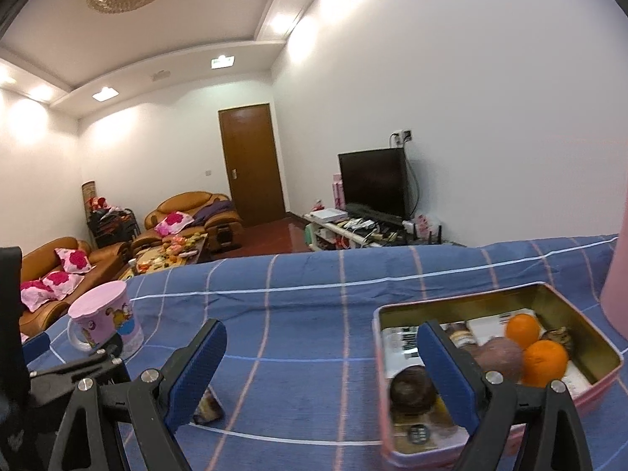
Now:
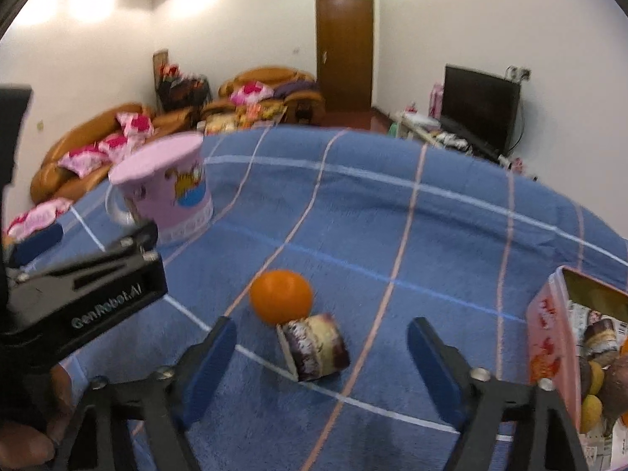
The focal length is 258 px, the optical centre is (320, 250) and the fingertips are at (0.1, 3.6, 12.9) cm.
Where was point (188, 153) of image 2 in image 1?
[118, 296]
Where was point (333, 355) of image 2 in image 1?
[211, 409]
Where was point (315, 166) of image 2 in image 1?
[203, 293]
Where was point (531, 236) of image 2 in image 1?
[364, 294]
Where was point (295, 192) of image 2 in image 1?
[193, 314]
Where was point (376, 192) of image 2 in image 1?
[242, 302]
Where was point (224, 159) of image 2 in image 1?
[145, 298]
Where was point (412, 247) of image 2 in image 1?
[272, 333]
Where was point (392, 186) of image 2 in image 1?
[251, 295]
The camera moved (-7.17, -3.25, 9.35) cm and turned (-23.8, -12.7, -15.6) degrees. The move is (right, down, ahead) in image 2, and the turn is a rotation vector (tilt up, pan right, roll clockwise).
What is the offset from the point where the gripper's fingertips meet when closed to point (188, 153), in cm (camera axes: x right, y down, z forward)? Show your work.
Match in image 1: (118, 296)
Lens distortion: too large to triangulate
Depth: about 18.5 cm
Right of the camera: about -11.0 cm
Down from the camera: about -8.1 cm
From the fingertips = (right, down, depth) - fingertips = (-11.0, -8.1, 18.5) - (0.1, 3.6, 12.9) = (-11.1, -11.7, 5.6) cm
Between the fingers? no
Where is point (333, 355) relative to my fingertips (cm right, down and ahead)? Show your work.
Match in image 1: (211, 409)
Lens distortion: too large to triangulate
Depth: about 11.6 cm
Right of the camera: about 0.6 cm
Down from the camera: about 5.0 cm
From the fingertips = (right, down, depth) - fingertips = (0.6, 5.0, 11.6) - (0.1, 3.6, 12.9) = (0.5, 1.4, -1.3) cm
Between the fingers? yes
